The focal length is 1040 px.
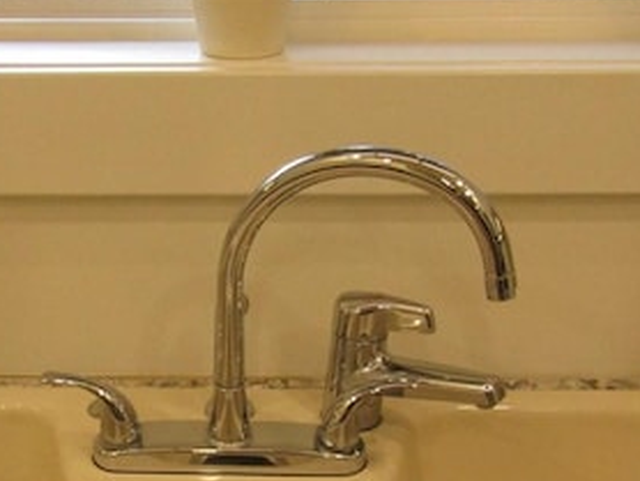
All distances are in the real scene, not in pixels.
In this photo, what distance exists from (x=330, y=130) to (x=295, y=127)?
0.03 meters

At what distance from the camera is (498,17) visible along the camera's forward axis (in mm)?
1091

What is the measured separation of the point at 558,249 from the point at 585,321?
0.08 m

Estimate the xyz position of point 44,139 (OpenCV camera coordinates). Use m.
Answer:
(-0.25, -0.09, 0.93)

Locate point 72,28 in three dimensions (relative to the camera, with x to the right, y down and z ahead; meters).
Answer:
(-0.25, -0.21, 1.06)

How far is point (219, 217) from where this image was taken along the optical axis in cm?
99

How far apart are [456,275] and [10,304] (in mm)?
439

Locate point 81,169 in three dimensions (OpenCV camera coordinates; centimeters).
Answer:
(-22, -6, 94)

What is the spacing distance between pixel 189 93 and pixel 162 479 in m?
0.34

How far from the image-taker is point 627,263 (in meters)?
1.03

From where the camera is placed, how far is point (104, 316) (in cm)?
101

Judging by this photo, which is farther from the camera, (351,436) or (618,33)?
(618,33)

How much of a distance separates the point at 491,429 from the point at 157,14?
0.53 m

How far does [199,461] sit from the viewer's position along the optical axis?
35.3 inches

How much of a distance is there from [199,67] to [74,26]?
20 centimetres

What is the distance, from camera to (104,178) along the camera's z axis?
3.09 feet

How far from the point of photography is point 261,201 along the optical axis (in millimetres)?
817

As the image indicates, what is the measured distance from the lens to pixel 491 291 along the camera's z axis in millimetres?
794

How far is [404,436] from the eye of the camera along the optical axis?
0.96m
